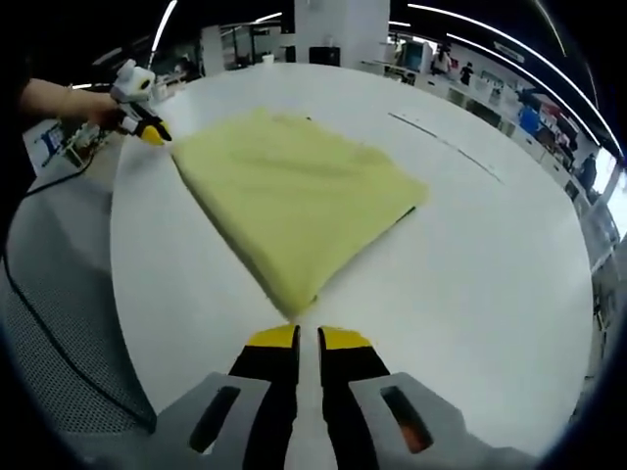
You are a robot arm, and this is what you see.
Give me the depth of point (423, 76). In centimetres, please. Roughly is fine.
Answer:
142 cm
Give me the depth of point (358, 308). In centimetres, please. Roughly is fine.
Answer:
14 cm
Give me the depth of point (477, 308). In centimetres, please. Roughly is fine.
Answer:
13 cm
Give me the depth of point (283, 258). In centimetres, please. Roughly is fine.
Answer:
17 cm
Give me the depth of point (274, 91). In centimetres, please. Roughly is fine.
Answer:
52 cm
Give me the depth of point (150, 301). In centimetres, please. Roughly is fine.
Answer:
14 cm
